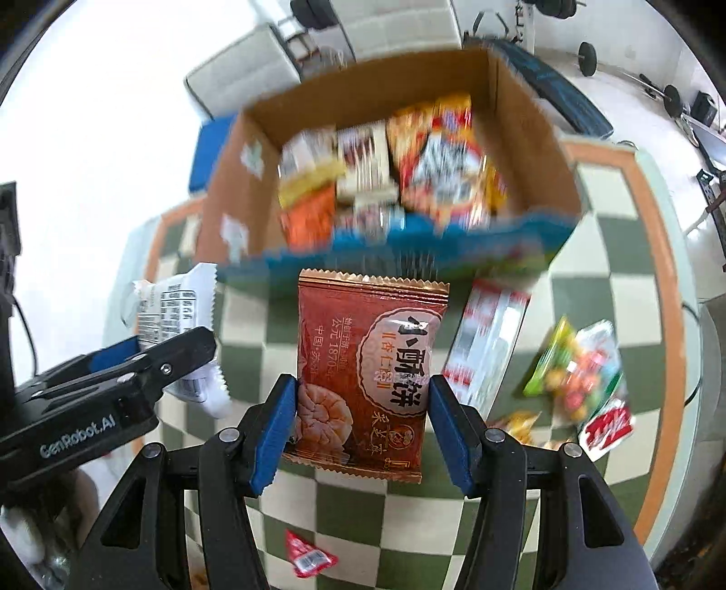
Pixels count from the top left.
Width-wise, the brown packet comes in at 52 mm.
